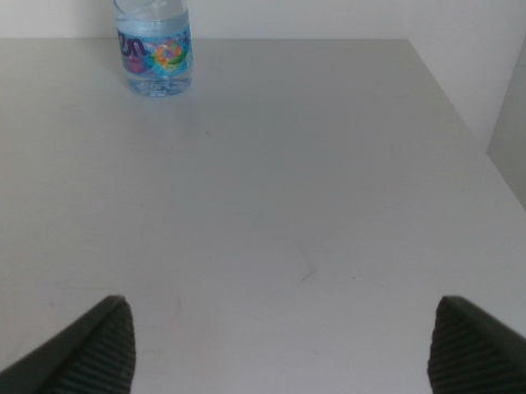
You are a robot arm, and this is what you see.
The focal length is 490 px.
gripper-frame in-plane TCP move to the bottle at (x=152, y=20) (centimetres; positive means right and up): (-10, 7)
forward gap from fingertips along the approach axis to the bottle at (x=152, y=20) (centimetres): 36
